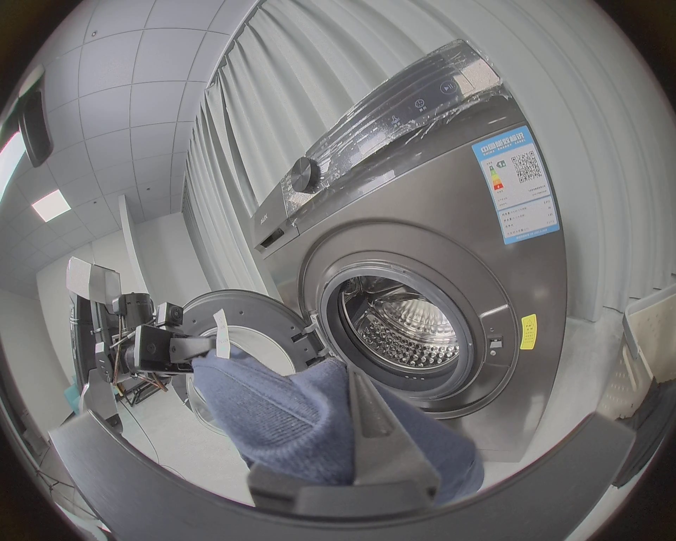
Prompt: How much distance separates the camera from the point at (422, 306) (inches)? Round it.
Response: Around 23 in.

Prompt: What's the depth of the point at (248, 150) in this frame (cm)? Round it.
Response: 116 cm or so.

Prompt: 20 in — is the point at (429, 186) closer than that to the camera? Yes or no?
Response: yes

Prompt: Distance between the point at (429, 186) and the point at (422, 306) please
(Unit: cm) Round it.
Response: Roughly 49 cm in a straight line.

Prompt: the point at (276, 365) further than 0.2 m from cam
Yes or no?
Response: yes

